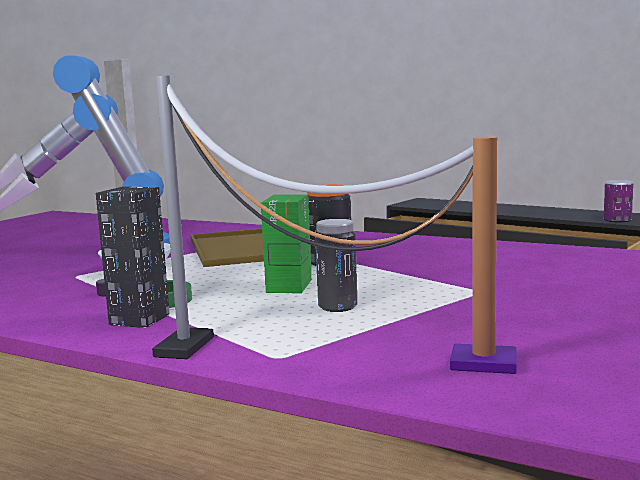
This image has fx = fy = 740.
Question: Estimate the distance between the camera and the jar at x=336, y=267.
Answer: 113.6 cm

Question: Not the pixel distance, the real one: how far is the jar at x=336, y=267 from the tray at x=229, y=247?
Answer: 57.0 cm

Question: depth from camera for the tray at x=229, y=247
Answer: 165.8 cm

Question: Of the two, point x=490, y=360 and the box at x=286, y=250, which is closest to the camera?
Answer: Point x=490, y=360

Question: Estimate depth: point x=142, y=299.
Answer: 110.6 cm

